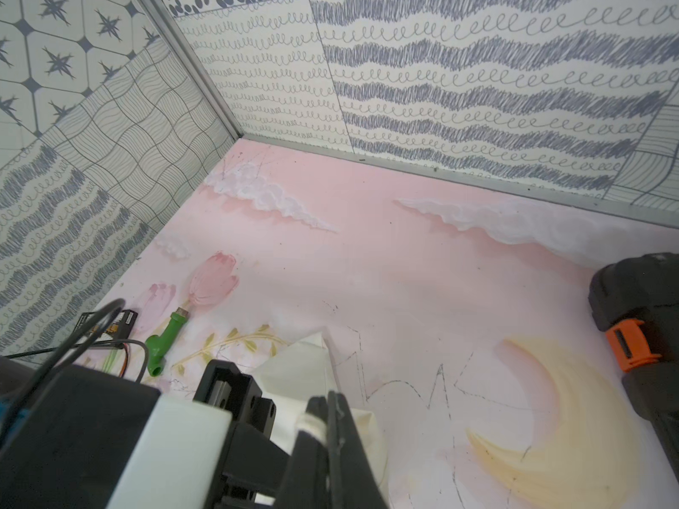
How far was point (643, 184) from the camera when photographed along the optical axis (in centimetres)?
38.0

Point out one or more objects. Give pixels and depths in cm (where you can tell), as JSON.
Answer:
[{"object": "cord", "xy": [310, 424]}, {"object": "green fitting", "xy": [167, 339], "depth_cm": 47.9}]

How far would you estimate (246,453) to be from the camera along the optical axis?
13.1 cm

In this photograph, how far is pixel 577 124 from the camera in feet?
1.184

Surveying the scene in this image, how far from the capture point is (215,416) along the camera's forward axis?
0.272 feet

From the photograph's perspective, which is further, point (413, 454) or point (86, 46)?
point (86, 46)

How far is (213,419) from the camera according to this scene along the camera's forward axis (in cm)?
8.2

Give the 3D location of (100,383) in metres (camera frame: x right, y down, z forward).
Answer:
(-0.064, 0.032, 0.073)

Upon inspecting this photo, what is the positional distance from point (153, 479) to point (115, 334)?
1.973 feet

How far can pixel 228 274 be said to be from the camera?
53.4 centimetres

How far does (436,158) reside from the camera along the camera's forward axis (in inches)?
20.34

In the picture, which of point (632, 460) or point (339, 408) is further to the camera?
point (632, 460)

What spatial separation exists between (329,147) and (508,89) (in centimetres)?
36.9

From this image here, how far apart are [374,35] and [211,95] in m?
0.493

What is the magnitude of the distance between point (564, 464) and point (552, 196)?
0.325 m

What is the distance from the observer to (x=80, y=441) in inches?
2.64

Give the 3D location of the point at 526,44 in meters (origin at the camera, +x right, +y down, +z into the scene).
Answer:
(0.206, -0.217, 0.322)

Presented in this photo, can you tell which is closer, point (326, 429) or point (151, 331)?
point (326, 429)
